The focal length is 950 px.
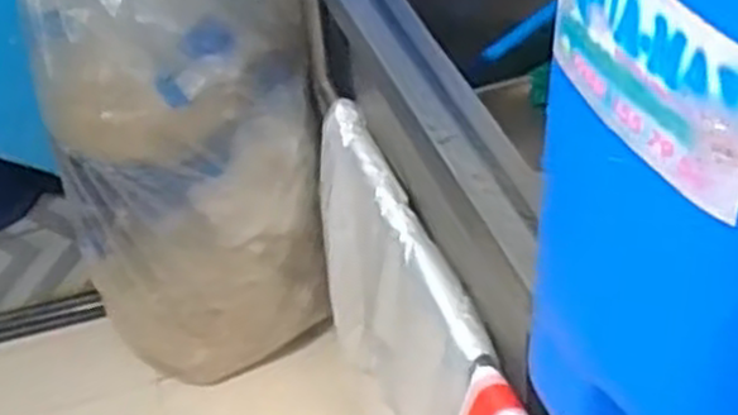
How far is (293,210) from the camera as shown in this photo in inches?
58.00

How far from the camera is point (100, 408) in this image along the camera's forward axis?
1.705m

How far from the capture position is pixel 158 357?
65.66 inches

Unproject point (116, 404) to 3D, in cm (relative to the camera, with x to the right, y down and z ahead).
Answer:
(-45.1, 34.8, 170.1)

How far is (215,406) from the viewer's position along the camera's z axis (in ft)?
5.306

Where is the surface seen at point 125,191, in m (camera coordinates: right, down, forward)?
(-0.356, -0.024, 1.372)

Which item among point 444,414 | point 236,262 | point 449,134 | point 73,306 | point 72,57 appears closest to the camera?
point 449,134

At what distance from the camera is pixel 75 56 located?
1223 millimetres

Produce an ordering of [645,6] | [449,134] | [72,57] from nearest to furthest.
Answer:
[645,6] < [449,134] < [72,57]

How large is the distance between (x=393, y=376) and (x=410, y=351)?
0.082 meters

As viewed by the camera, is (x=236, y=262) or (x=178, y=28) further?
(x=236, y=262)

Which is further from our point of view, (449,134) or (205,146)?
(205,146)

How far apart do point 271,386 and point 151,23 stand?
0.720 metres

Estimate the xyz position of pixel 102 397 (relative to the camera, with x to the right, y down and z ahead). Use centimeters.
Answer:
(-48.1, 34.1, 171.9)

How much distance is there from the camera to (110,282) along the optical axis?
1.605 m

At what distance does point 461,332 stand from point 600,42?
2.251 ft

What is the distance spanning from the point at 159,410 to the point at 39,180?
63.1 centimetres

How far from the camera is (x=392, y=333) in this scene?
126.1cm

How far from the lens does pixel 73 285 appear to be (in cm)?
189.1

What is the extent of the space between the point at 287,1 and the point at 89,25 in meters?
0.272

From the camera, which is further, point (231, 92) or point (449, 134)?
point (231, 92)

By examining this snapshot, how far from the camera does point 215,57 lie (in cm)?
122.2

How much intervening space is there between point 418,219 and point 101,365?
84.2 centimetres
